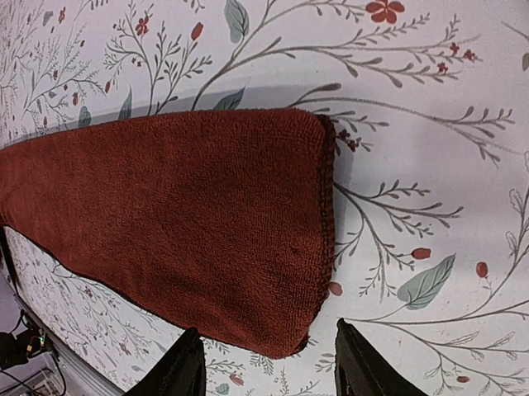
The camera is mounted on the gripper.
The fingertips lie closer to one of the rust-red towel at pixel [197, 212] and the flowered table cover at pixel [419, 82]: the rust-red towel.
